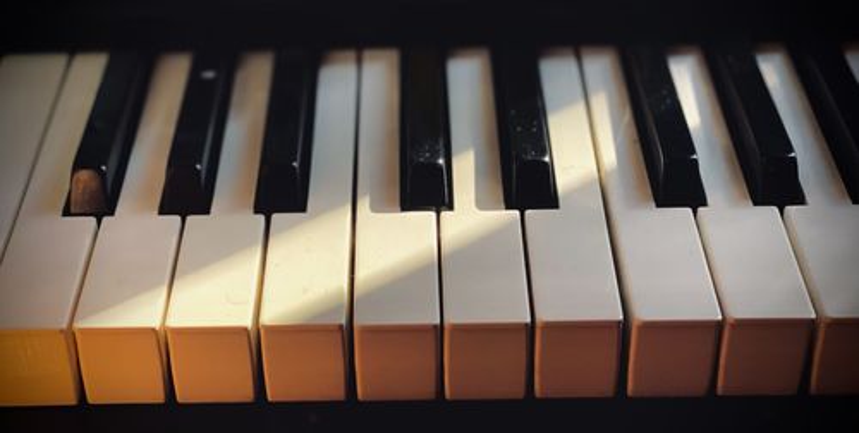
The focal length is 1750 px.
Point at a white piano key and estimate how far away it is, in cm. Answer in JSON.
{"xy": [392, 253], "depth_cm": 49.2}
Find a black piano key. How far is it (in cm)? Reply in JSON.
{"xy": [662, 129], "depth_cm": 52.8}
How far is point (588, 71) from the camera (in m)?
0.566
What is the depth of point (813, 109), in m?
0.548
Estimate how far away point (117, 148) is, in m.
0.536
